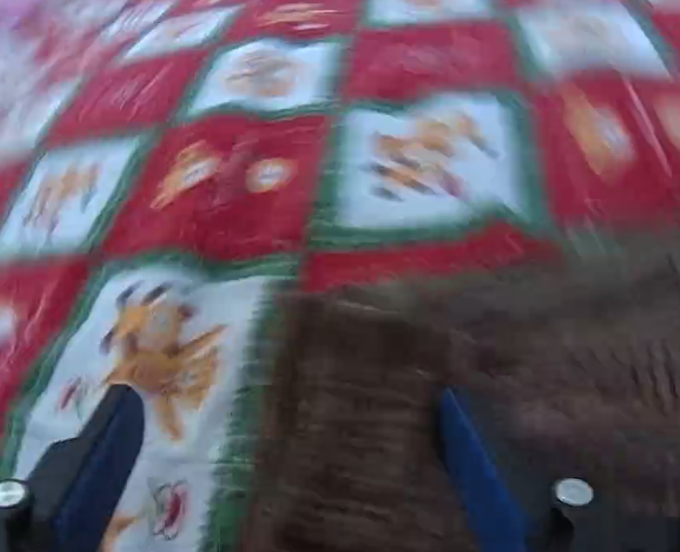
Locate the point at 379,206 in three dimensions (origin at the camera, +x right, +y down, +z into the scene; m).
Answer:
(0.015, -0.026, 0.186)

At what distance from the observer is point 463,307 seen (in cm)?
14.2

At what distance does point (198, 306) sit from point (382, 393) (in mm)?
75

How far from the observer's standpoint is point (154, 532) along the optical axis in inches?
4.63

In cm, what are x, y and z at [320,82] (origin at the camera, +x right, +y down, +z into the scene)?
(-0.9, -10.3, 25.5)

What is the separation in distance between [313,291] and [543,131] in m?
0.122

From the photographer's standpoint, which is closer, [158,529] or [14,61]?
[158,529]

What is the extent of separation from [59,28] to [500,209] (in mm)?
575

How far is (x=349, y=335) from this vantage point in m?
0.143

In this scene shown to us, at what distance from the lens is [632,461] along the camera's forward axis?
98 mm

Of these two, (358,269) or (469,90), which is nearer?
(358,269)

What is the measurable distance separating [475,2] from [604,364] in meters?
0.275

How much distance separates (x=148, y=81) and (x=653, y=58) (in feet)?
1.001

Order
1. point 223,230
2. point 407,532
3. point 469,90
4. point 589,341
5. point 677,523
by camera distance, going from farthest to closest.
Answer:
point 469,90
point 223,230
point 589,341
point 407,532
point 677,523

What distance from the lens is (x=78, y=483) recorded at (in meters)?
0.071

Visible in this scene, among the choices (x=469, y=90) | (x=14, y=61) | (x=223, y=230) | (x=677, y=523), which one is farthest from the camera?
(x=14, y=61)

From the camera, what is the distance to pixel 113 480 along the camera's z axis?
0.084 meters

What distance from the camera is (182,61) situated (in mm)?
306

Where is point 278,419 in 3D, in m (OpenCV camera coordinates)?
(-0.016, 0.038, 0.129)

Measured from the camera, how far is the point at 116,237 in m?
0.198

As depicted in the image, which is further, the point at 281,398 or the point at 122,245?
the point at 122,245

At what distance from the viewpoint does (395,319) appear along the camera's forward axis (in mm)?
144

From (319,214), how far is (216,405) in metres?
0.083
